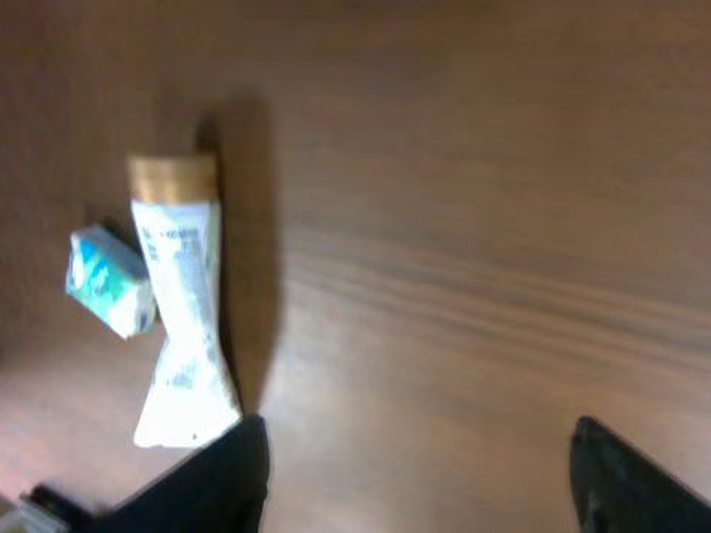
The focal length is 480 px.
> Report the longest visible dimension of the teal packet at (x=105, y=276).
7.7 centimeters.
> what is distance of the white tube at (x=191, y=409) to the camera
33.1 centimeters.
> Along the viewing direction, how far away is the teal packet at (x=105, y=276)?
34.3 centimeters.
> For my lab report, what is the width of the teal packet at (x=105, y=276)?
5.3 centimeters.
